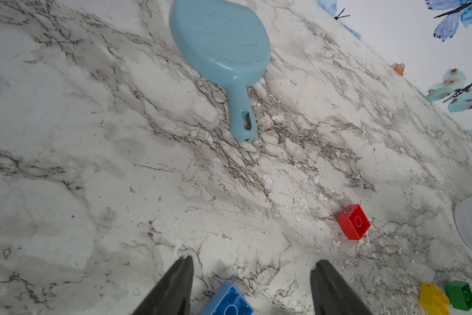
Which direction, right or left, would you tug the green brick @ 459,295 to get it farther from the middle of the image?
Right.
Which edge of the photo, right or left, is the yellow brick @ 434,301 nearer to?
Right.
Would the NumPy slice img[:, img.shape[1] // 2:] include the yellow brick @ 434,301?
Yes.
Which side of the gripper, right or left, faces away from the green brick @ 459,295 in the camera image?
Left.
